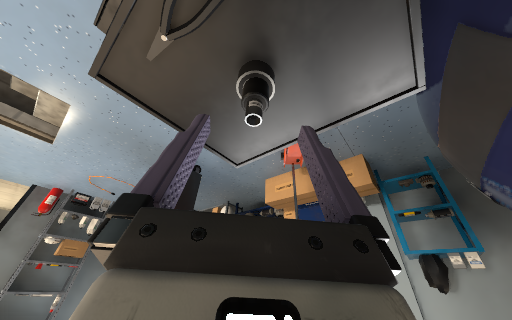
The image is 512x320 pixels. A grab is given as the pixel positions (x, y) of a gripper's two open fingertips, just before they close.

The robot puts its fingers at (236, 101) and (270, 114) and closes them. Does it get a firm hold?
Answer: Yes

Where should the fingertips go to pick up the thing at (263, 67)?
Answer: [[236, 104], [273, 106]]

